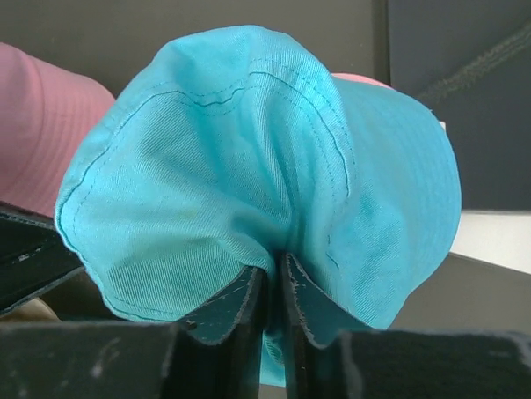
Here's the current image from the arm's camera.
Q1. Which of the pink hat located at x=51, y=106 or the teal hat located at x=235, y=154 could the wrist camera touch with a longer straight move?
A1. the pink hat

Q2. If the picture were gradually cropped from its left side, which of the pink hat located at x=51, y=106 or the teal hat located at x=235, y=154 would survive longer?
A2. the teal hat

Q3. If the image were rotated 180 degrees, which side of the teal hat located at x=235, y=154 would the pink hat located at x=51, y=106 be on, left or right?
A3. right

